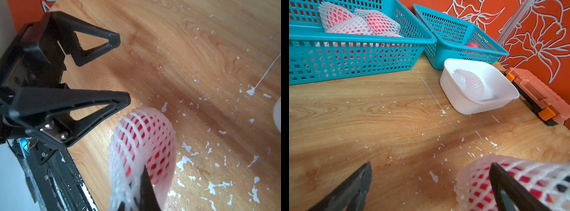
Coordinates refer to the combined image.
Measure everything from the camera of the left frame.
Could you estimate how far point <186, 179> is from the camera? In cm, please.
20.8 cm
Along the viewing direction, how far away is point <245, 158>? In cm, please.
18.9 cm
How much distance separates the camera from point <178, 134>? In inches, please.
8.7 in
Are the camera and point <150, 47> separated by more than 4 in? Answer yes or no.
Yes
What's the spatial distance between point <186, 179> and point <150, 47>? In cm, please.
25.0 cm
